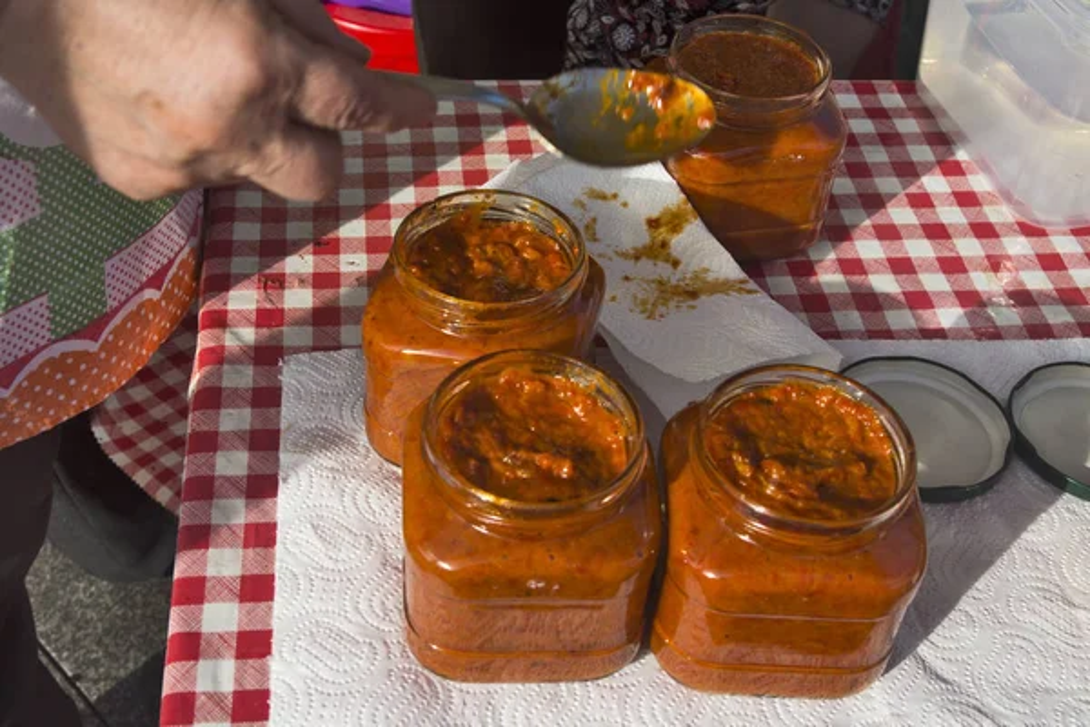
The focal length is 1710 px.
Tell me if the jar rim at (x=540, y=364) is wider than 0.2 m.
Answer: no
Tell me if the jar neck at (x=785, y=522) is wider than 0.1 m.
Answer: no
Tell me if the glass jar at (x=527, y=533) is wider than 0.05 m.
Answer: yes
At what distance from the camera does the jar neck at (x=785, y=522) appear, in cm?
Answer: Roughly 58.6 cm from the viewpoint.
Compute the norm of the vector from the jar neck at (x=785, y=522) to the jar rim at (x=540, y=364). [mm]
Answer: Around 110 mm, point to point.
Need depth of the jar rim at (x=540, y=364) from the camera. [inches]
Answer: Close to 24.9 in.
